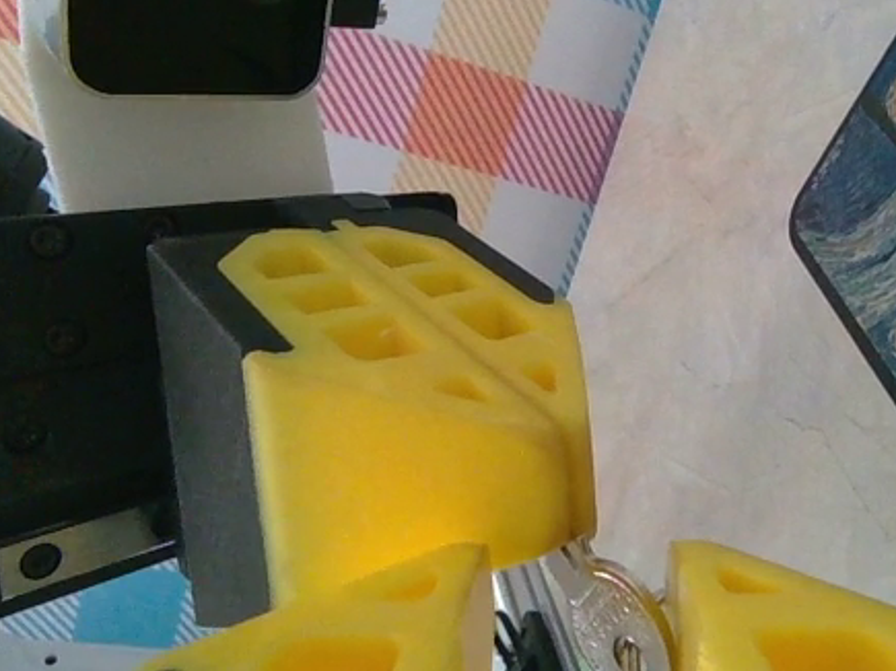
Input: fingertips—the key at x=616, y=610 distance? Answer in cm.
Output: approx. 0.6 centimetres
